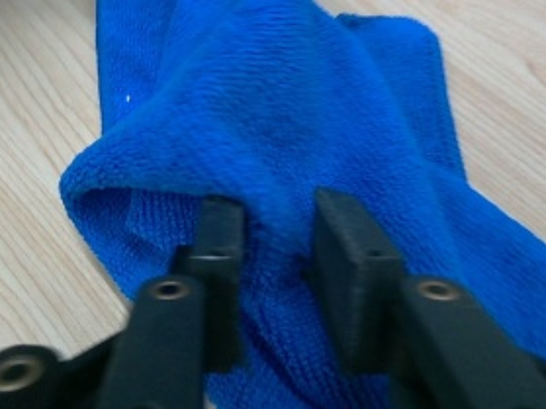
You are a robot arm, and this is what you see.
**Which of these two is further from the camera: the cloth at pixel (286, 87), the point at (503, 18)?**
The point at (503, 18), by depth.

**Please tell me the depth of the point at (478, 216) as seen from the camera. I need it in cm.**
Around 12.3cm.

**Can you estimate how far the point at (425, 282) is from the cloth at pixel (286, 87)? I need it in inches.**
Just about 2.5in.

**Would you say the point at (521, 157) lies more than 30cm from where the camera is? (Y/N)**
N

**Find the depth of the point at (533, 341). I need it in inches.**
It's about 4.1in away.

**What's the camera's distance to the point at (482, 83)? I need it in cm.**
Close to 17.9cm.

